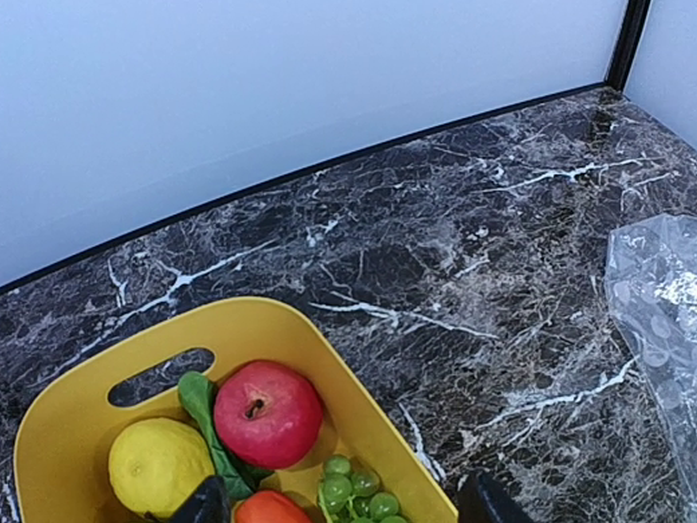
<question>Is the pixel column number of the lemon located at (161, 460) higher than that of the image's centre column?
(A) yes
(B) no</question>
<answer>(B)</answer>
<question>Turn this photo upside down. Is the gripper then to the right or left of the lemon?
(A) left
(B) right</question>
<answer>(A)</answer>
